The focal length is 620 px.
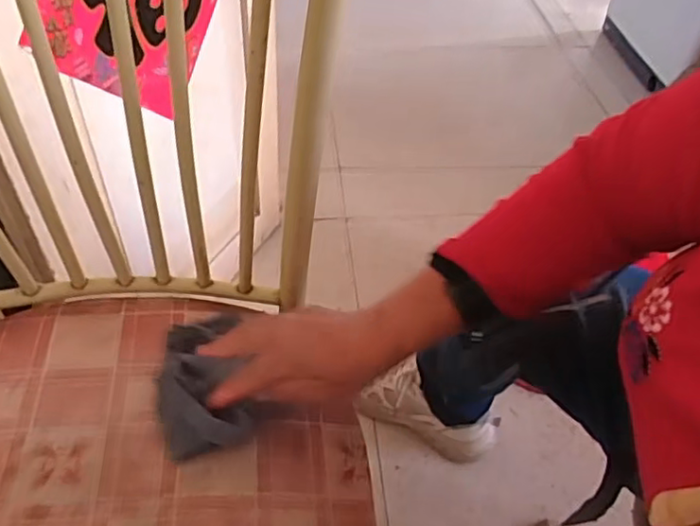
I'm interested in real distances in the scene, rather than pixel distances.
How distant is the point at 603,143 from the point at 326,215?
903 millimetres

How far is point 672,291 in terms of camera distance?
330mm

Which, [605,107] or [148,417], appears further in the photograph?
[605,107]

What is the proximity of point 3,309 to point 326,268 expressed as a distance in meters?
0.673

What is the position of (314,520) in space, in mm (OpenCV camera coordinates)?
(-25, 184, 440)

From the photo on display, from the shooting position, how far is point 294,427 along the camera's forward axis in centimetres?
48.4

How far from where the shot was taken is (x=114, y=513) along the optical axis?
0.420 metres

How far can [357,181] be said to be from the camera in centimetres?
136.9

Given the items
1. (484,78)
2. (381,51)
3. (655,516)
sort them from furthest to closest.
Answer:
(381,51) > (484,78) > (655,516)

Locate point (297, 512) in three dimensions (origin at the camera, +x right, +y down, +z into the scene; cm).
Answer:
(-3.7, 17.7, 43.7)

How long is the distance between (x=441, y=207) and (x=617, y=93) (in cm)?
89.2

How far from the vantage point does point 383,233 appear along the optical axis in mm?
1272

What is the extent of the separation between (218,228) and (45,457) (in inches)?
23.61

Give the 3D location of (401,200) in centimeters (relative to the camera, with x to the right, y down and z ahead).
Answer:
(11.2, -13.6, 133.6)

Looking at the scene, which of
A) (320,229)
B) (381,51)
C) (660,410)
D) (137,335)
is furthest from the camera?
(381,51)

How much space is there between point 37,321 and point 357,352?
0.290m

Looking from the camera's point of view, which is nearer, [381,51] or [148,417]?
[148,417]

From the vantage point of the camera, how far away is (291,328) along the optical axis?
0.452 meters

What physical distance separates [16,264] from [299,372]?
0.909ft

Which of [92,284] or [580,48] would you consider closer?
[92,284]

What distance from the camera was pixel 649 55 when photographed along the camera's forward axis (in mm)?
1945

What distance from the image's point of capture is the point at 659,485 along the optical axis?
0.988 feet

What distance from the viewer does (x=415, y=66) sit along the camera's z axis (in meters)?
1.976
